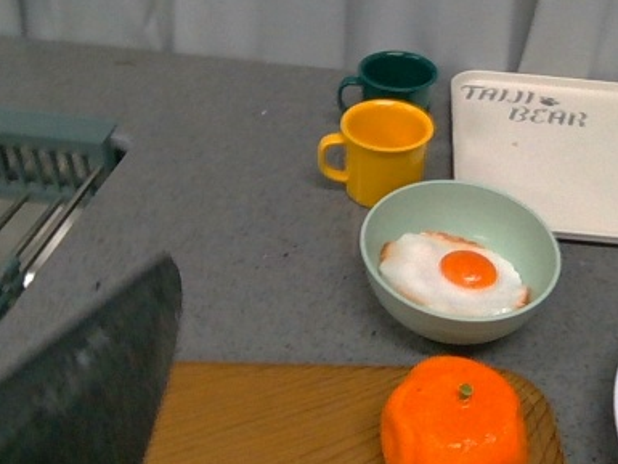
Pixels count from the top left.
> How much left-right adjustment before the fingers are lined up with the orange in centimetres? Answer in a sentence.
The left-right offset of the orange with respect to the end effector is 2.5 centimeters right.
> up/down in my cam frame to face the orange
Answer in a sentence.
Aiming the end effector at the orange requires, in the camera image, a move down.
